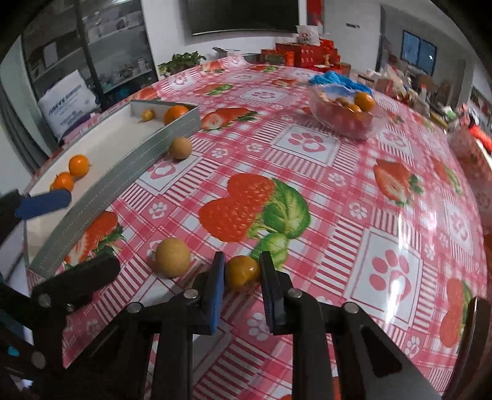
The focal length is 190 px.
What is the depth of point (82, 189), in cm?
19.5
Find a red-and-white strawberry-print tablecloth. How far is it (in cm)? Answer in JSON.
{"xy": [307, 191], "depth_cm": 16.7}
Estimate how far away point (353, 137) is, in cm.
21.2
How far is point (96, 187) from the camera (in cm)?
14.9
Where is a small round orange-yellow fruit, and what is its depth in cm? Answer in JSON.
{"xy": [241, 271], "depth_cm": 10.7}
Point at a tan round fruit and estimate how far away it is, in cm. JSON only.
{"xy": [172, 257], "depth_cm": 11.3}
